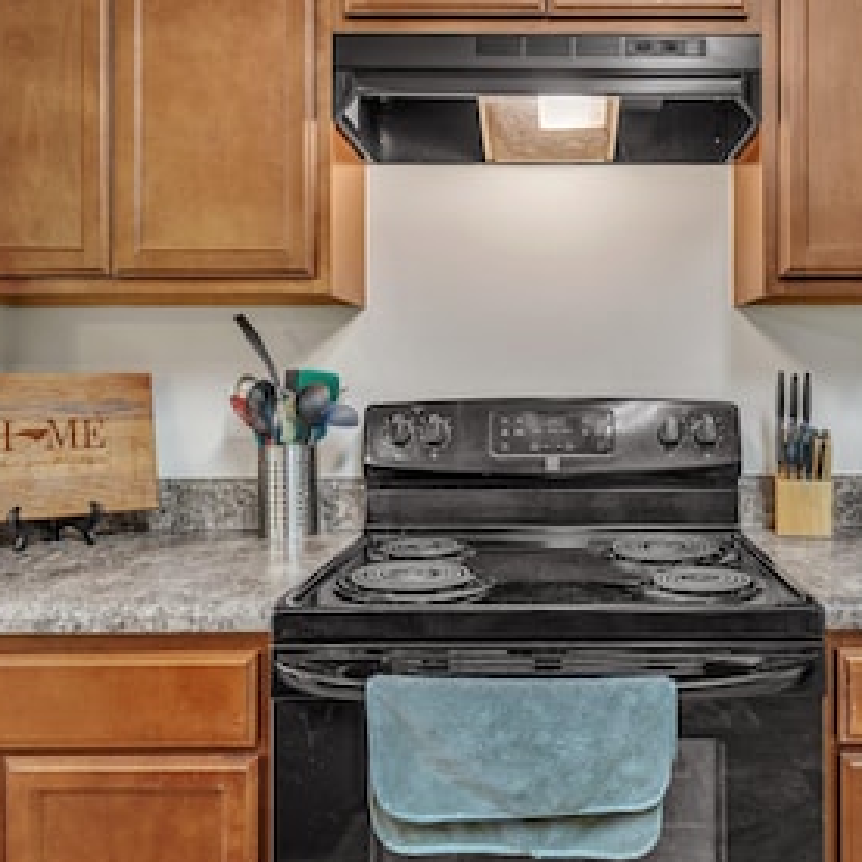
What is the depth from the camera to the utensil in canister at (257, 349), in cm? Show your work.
Opposite edges: (238, 312), (280, 383)
Physical span across the view ≈ 17.8 cm
Apparent span = √((280 − 238)² + (383 − 312)²) = 82 px
Focal length ≈ 970 px
Distance = focal length × physical span / apparent span = 970 × 17.8 / 82 = 210.6 cm
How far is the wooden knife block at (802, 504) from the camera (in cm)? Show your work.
Opposite edges: (803, 479), (803, 538)
Physical span across the view ≈ 12.5 cm
Apparent span = 538 − 479 = 59 px
Distance = focal length × physical span / apparent span = 970 × 12.5 / 59 = 205.5 cm
